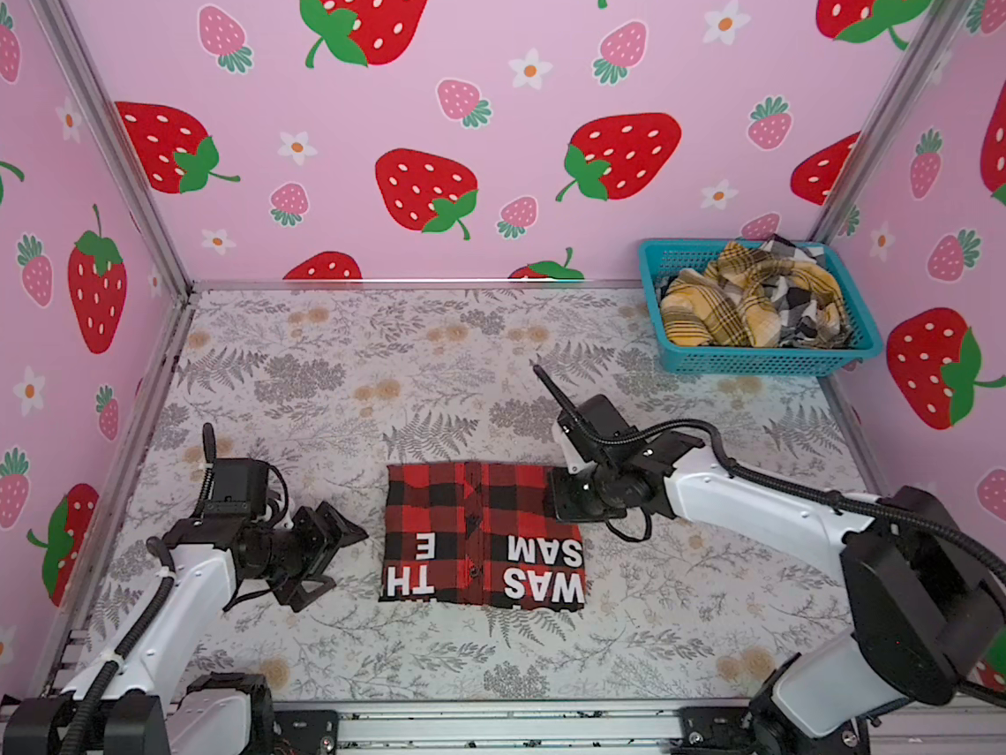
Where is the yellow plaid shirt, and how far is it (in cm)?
(781, 293), 107.0 cm
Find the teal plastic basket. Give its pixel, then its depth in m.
(659, 259), 1.174 m
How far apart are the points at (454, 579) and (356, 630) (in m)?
0.145
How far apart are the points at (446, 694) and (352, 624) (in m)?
0.148
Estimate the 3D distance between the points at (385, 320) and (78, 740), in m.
0.821
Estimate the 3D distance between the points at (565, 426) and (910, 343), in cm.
60.1
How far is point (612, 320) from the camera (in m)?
1.184
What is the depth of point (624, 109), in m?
1.006
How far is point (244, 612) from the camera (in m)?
0.856
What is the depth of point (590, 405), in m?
0.714
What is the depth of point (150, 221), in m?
1.115
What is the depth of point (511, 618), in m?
0.845
